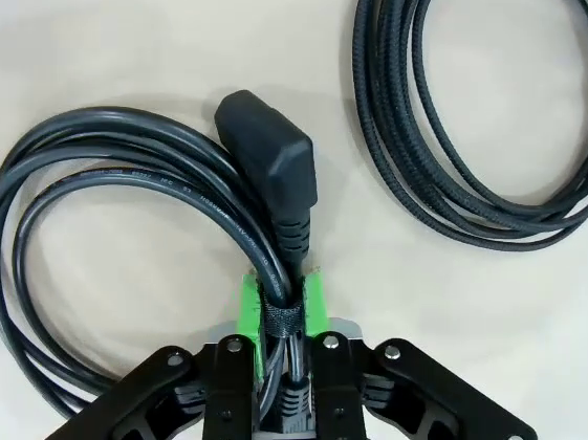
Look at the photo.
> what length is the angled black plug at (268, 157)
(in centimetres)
The longest visible dimension of the angled black plug at (268, 157) is 4.9 cm.
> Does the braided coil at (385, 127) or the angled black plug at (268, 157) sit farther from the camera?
Of the braided coil at (385, 127) and the angled black plug at (268, 157), the camera is farther from the braided coil.
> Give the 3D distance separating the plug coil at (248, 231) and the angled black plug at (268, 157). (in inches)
The 3D distance between the plug coil at (248, 231) and the angled black plug at (268, 157) comes to 1.3 in.
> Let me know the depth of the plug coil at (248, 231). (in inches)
From the viewpoint of this photo, the plug coil at (248, 231) is 5.0 in away.
